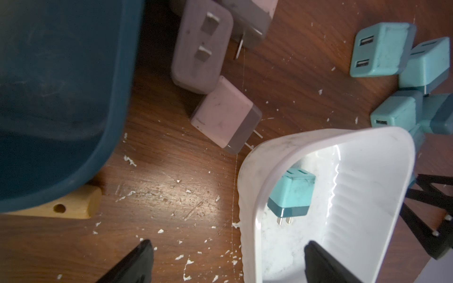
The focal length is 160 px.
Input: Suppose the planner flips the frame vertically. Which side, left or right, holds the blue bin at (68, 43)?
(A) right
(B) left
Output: (B)
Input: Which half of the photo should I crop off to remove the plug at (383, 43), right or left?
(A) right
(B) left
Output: (A)
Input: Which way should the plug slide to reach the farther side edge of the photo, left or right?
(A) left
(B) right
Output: (A)
